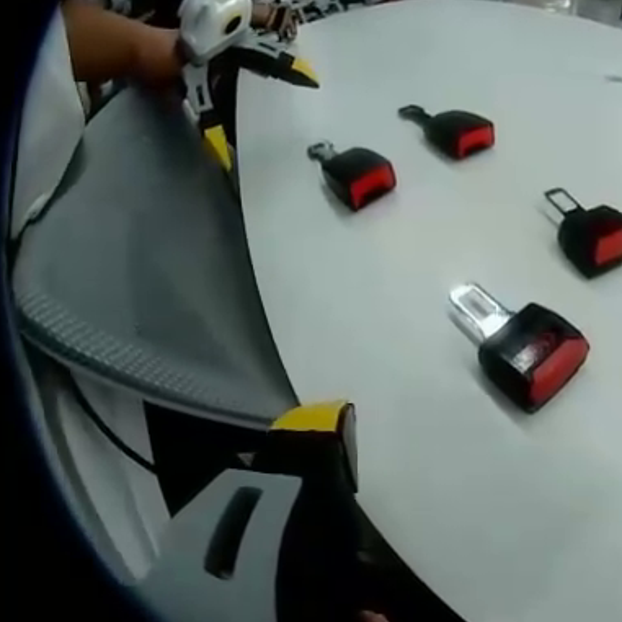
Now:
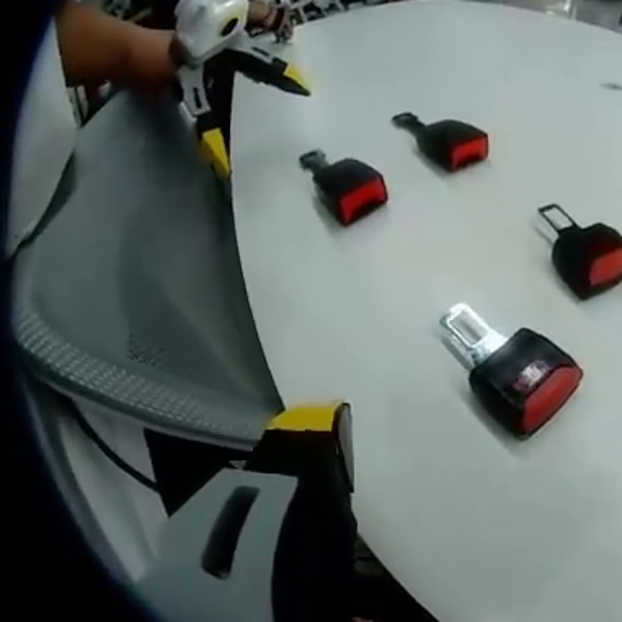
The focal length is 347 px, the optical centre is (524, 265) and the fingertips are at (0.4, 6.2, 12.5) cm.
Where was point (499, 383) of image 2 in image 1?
[508, 356]
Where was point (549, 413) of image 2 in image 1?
[557, 386]
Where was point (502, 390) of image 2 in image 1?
[511, 362]
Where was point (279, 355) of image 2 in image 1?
[288, 340]
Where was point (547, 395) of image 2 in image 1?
[556, 367]
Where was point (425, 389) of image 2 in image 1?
[433, 365]
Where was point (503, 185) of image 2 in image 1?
[509, 171]
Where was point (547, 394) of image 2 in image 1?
[556, 365]
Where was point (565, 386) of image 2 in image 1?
[573, 358]
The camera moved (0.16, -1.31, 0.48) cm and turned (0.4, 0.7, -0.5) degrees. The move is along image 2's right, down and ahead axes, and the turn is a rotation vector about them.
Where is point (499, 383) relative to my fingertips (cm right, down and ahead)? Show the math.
Match in image 1: (508, 356)
Lens distortion: too large to triangulate
Estimated depth ≈ 17.9 cm
Right of the camera ≈ -1.3 cm
Down from the camera ≈ 6.3 cm
Offset = (right, down, depth) - fingertips = (-1.3, 6.3, 17.9) - (0.4, 6.2, 12.5) = (-1.7, 0.1, 5.4) cm
Is that point where the fingertips would close? no
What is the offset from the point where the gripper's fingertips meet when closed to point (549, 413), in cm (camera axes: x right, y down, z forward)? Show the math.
Match in image 1: (557, 386)
Lens distortion: too large to triangulate
Estimated depth ≈ 18.0 cm
Right of the camera ≈ 1.4 cm
Down from the camera ≈ 8.2 cm
Offset = (right, down, depth) - fingertips = (1.4, 8.2, 18.0) - (0.4, 6.2, 12.5) = (1.0, 2.0, 5.5) cm
Is that point where the fingertips would close? no
